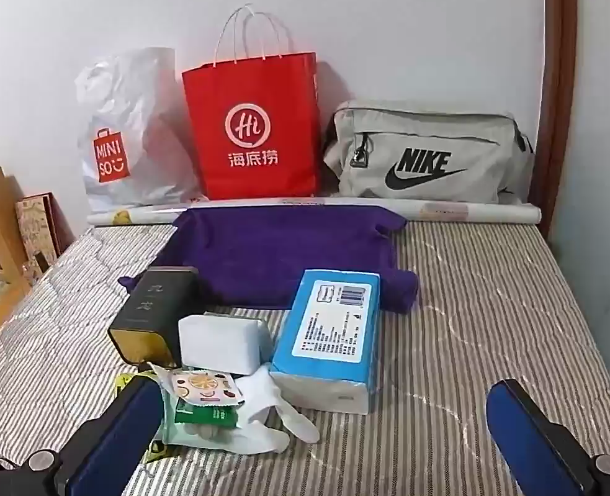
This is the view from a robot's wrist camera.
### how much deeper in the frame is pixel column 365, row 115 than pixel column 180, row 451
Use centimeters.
32.5 cm

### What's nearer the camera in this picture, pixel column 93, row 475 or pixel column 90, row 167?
pixel column 93, row 475

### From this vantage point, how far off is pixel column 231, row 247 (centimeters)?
61.1 cm

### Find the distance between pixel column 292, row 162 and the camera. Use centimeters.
69.6 cm

